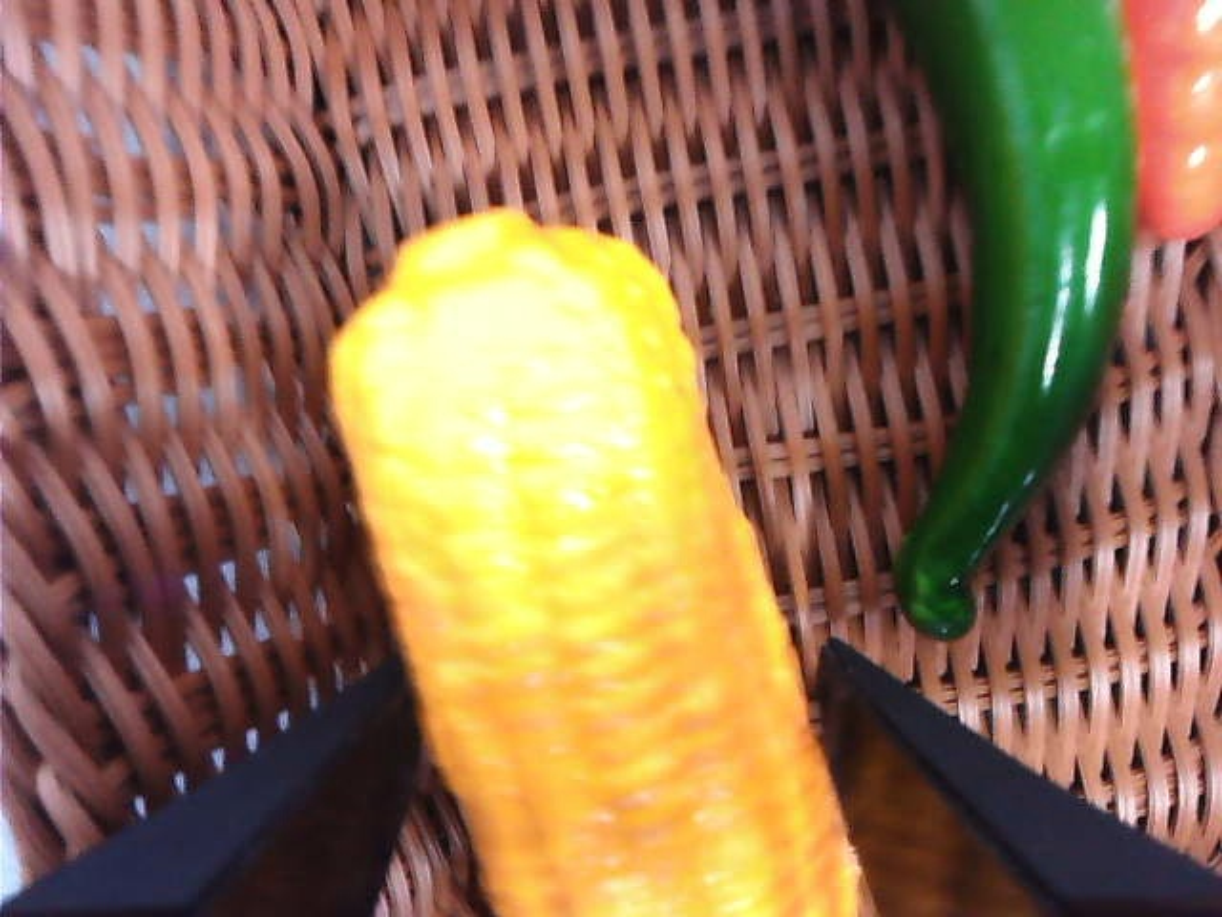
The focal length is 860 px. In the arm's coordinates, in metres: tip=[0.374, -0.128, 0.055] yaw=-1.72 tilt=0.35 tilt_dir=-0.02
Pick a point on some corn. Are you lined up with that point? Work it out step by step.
Corn: at (573, 631)
Going straight down, the gripper lands at: (632, 668)
Offset right in the image ≈ -0.005 m
Offset up in the image ≈ 0.011 m
Image right, in the arm's axes = (cos(yaw), sin(yaw)) = (cos(-1.72), sin(-1.72)) = (-0.149, -0.989)
Image up, in the arm's axes = (-sin(yaw), cos(yaw)) = (0.989, -0.149)
Move = offset right · image right + offset up · image up = -0.005 · (-0.149, -0.989) + 0.011 · (0.989, -0.149) = (0.012, 0.003) m
New position = tip + move = (0.374, -0.128) + (0.012, 0.003) = (0.386, -0.125) m
Length of the move = √(0.012² + 0.003²) = 0.012 m
Lined up (within 0.02 m)? 0.012 < 0.02, so yes
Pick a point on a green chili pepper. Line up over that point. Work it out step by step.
Green chili pepper: at (1024, 306)
Going straight down, the gripper lands at: (632, 668)
Offset right in the image ≈ 0.054 m
Offset up in the image ≈ 0.051 m
Image right, in the arm's axes = (cos(yaw), sin(yaw)) = (cos(-1.72), sin(-1.72)) = (-0.149, -0.989)
Image up, in the arm's axes = (-sin(yaw), cos(yaw)) = (0.989, -0.149)
Move = offset right · image right + offset up · image up = 0.054 · (-0.149, -0.989) + 0.051 · (0.989, -0.149) = (0.042, -0.061) m
New position = tip + move = (0.374, -0.128) + (0.042, -0.061) = (0.416, -0.189) m
Length of the move = √(0.042² + (-0.061)²) = 0.074 m
Lined up already (within 0.02 m)? 0.074 ≥ 0.02, so no
